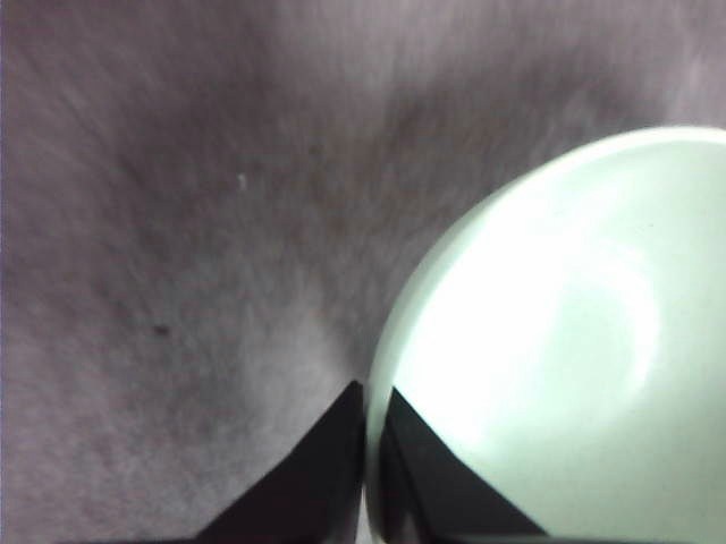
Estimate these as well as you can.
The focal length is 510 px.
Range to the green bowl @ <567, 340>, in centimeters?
18.0 cm
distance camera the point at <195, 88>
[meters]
0.140 m
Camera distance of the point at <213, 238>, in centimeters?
14.6 cm
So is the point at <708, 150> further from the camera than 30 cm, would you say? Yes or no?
No
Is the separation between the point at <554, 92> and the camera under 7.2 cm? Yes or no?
No
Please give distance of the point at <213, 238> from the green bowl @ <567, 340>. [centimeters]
12.3 cm
